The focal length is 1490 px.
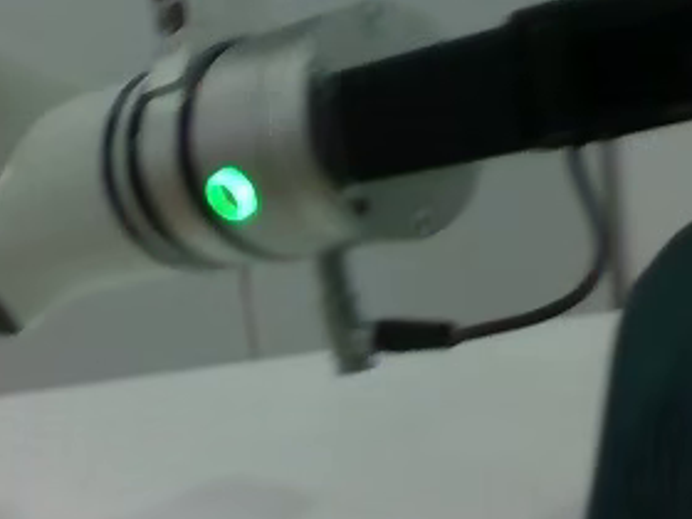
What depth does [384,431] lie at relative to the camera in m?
0.619

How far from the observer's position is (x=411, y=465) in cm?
58.3

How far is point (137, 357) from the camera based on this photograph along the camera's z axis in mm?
1474

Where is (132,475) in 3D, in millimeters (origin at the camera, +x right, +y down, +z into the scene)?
(-84, 85, 592)

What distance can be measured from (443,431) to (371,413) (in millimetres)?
36

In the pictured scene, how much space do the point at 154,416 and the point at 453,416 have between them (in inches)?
5.09

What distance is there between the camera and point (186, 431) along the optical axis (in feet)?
2.073

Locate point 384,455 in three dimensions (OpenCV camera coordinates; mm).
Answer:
(15, 78, 595)

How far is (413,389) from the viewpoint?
2.155 ft

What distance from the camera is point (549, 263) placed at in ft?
4.860

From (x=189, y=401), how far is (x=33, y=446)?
0.235 ft

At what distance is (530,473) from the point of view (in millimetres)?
572

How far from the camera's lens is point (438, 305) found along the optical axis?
1489mm

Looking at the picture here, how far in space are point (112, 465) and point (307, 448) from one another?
79mm

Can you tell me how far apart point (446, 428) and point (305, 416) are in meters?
0.063

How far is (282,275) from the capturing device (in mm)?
1483

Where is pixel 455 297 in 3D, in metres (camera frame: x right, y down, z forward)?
(0.109, 0.038, 1.489)

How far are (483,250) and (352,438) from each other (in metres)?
0.874
